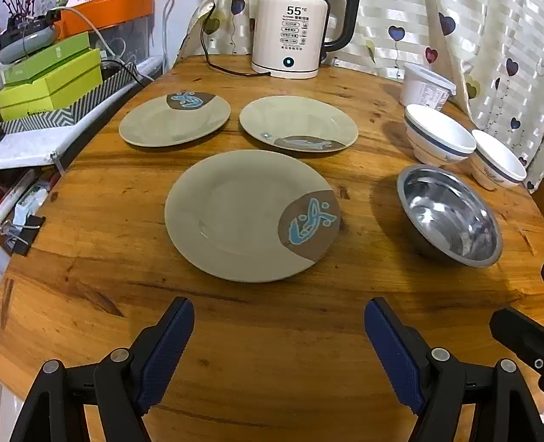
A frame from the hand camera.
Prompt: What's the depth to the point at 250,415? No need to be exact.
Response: about 5 in

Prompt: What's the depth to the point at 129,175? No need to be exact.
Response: about 10 in

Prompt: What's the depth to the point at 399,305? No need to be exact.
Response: about 7 in

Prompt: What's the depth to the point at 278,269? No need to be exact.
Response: about 7 in

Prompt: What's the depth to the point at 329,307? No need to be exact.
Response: about 7 in

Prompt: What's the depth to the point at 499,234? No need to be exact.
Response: about 8 in

